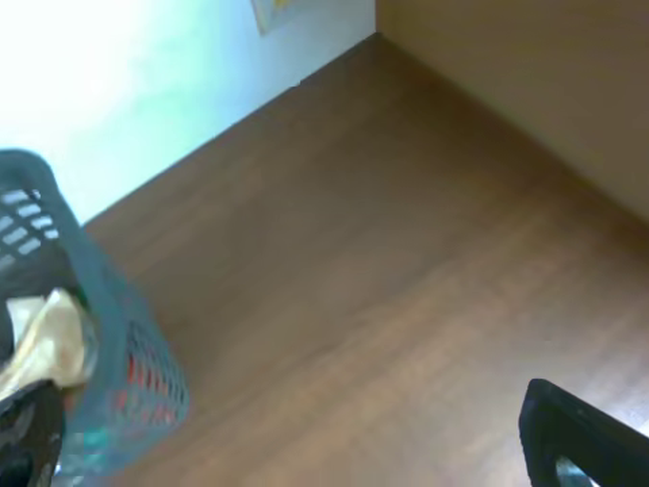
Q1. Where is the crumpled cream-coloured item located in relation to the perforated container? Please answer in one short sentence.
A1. The crumpled cream-coloured item is inside the perforated container.

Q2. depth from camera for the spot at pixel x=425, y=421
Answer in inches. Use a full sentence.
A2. The scene depth at the spot at pixel x=425, y=421 is 20.5 in.

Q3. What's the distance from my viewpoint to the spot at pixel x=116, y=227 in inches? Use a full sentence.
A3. The distance from the camera to the spot at pixel x=116, y=227 comes out to 27.4 in.

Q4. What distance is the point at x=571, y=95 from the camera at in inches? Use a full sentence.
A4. The photo places the point at x=571, y=95 at a depth of 23.0 in.

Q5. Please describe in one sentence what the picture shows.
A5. The picture shows a brown wood-grain surface with a partly visible basket holding some items at the left, pale and tan upright surfaces behind, and dark gripper parts at the lower edges.

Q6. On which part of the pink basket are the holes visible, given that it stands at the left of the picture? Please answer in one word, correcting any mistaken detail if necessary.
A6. Grey-blue

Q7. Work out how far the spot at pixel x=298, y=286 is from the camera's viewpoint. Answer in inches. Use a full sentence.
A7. The spot at pixel x=298, y=286 appears at a camera distance of 24.2 in.

